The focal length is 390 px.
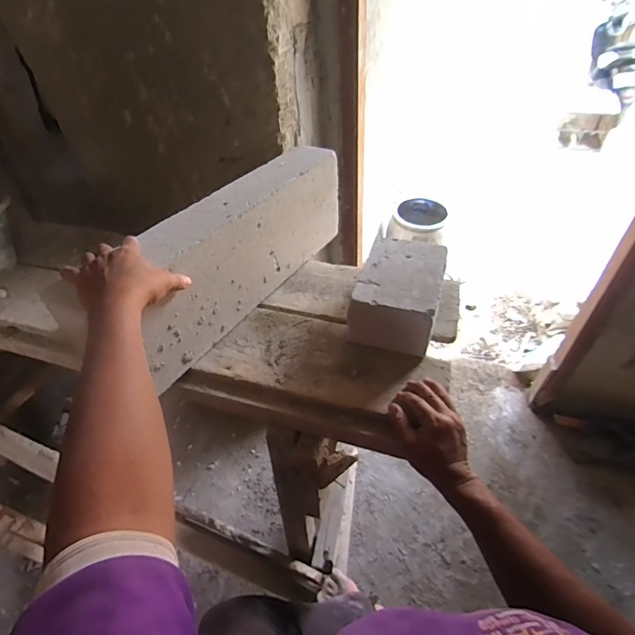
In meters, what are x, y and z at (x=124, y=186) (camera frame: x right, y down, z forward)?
(-0.582, -0.396, 1.169)

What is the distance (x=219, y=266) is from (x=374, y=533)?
116.9cm

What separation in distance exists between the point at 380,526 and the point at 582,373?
89.1cm

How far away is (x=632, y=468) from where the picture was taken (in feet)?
4.221

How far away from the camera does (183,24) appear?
781 millimetres

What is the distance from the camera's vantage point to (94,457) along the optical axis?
11.94 inches

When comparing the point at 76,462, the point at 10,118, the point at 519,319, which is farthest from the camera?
the point at 519,319

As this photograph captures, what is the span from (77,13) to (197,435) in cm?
143.3

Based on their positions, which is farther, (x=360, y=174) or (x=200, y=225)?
(x=360, y=174)

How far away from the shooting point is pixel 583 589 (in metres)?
0.400

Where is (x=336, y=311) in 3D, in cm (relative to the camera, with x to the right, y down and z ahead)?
(3.5, -1.1, 73.3)

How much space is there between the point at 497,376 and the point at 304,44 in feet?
4.823

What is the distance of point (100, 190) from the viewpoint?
4.066ft

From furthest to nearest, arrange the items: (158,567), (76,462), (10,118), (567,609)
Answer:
1. (10,118)
2. (567,609)
3. (76,462)
4. (158,567)

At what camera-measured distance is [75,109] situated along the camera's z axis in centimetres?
101.6

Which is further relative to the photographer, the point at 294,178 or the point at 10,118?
the point at 10,118

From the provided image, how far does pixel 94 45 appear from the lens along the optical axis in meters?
0.868

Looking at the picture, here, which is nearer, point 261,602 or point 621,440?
point 261,602

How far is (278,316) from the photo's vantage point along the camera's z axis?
0.728 metres

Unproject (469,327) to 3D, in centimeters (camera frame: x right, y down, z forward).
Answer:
(78.8, 5.2, 201.6)

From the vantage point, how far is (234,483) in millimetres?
1536

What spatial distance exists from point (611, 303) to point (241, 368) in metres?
1.122

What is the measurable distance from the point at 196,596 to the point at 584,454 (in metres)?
1.410
